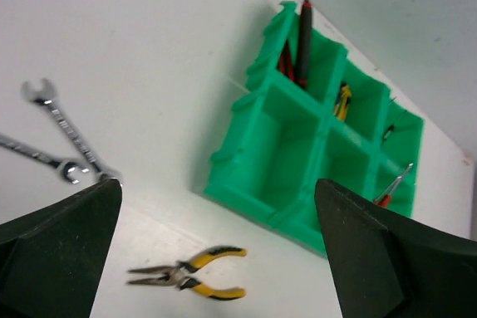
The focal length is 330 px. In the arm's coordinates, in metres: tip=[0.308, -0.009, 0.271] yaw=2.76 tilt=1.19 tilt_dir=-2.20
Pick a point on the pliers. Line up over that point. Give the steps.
Pliers: at (173, 274)
Going straight down, the gripper lands at: (104, 211)
Gap right in the picture ~ 0.086 m
Gap up in the picture ~ -0.075 m
Picture right, in the arm's axes = (cos(yaw), sin(yaw)) = (cos(2.76), sin(2.76)) = (-0.928, 0.372)
Picture up, in the arm's axes = (-sin(yaw), cos(yaw)) = (-0.372, -0.928)
Move = gap right * picture right + gap up * picture up = 0.086 * (-0.928, 0.372) + (-0.075) * (-0.372, -0.928) = (-0.052, 0.102) m
Target = tip + move = (0.308, -0.009) + (-0.052, 0.102) = (0.256, 0.093) m
Distance to move = sqrt((-0.052)**2 + 0.102**2) = 0.114 m
Already lined up (within 0.02 m)? 0.114 >= 0.02, so no
